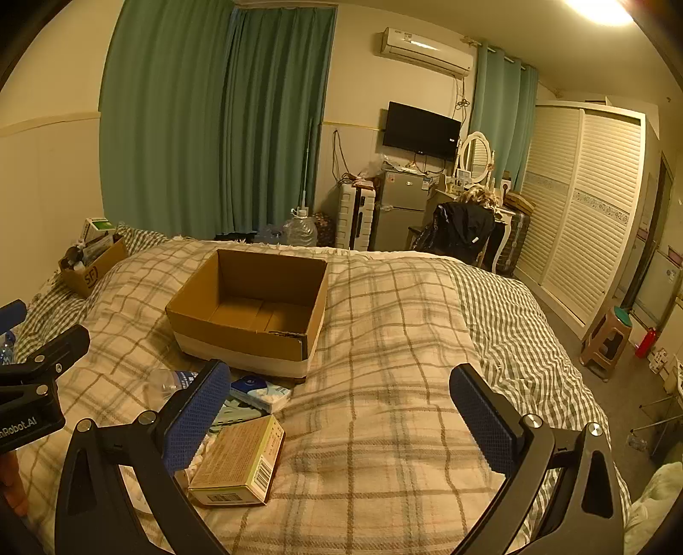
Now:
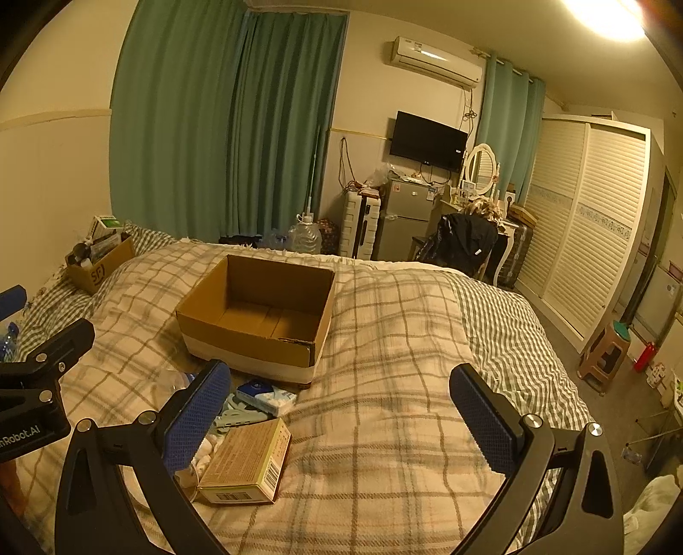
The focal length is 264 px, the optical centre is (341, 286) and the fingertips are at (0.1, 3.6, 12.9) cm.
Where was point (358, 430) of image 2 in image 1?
[354, 425]
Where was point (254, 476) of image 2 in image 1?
[244, 477]
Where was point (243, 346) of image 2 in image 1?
[235, 341]
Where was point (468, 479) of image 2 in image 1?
[472, 474]
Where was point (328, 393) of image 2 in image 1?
[323, 387]
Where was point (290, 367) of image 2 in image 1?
[283, 361]
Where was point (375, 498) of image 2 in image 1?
[371, 498]
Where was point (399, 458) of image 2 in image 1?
[397, 455]
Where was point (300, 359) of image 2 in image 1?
[293, 353]
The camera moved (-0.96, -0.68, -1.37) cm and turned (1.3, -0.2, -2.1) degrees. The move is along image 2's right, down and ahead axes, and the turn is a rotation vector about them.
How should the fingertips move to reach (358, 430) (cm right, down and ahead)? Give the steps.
Match in image 1: (354, 425)
Lens distortion: too large to triangulate
Depth: about 24.9 cm
Right of the camera: about 1.8 cm
Down from the camera: about 15.3 cm
Offset = (right, down, depth) - fingertips = (1.8, 15.3, 24.9) - (0.1, 3.6, 12.9) = (1.7, 11.7, 12.0) cm
Between the fingers? no
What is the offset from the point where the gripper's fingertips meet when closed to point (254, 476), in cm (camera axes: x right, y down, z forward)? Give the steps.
Match in image 1: (244, 477)
Lens distortion: too large to triangulate
Depth: about 17.0 cm
Right of the camera: about -7.3 cm
Down from the camera: about 16.1 cm
Offset = (right, down, depth) - fingertips = (-7.3, 16.1, 17.0) - (0.1, 3.6, 12.9) = (-7.4, 12.5, 4.1) cm
Between the fingers? no
